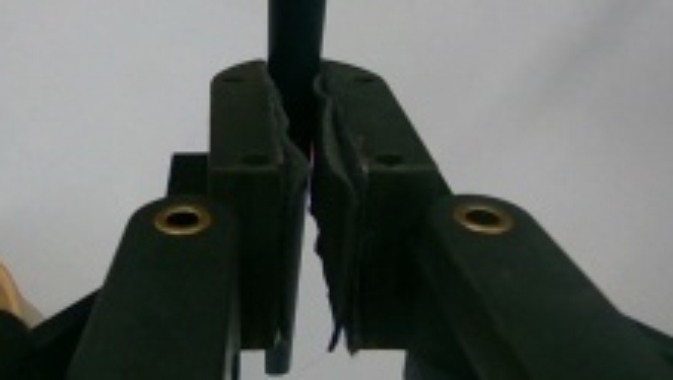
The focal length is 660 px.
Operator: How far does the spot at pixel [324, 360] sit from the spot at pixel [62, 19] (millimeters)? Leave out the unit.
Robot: 216
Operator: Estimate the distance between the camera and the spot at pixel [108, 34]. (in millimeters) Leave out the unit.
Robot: 318
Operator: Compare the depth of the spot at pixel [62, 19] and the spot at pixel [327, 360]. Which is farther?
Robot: spot at pixel [62, 19]
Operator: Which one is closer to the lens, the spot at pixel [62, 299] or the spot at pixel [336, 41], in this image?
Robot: spot at pixel [62, 299]
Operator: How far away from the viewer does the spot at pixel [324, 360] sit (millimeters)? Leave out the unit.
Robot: 242
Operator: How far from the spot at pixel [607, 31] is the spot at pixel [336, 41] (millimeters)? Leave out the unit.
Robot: 130
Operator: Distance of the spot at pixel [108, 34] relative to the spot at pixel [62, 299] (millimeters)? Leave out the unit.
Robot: 141
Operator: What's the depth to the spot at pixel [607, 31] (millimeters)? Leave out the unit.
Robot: 334
